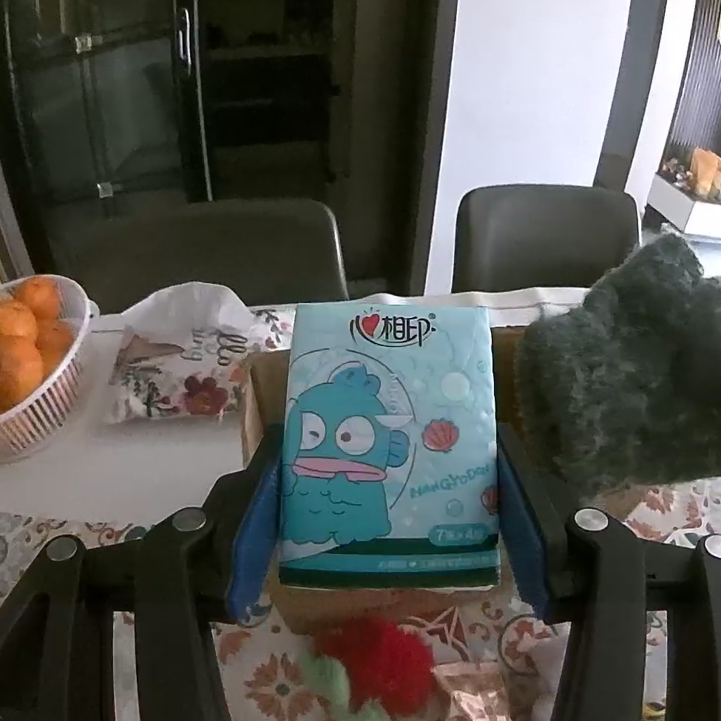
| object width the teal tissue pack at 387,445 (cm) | 5.0 |
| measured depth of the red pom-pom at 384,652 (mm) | 219 |
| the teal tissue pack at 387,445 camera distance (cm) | 10.1 |
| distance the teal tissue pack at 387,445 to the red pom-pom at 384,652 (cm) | 20.7 |
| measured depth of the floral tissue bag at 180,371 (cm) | 39.6 |
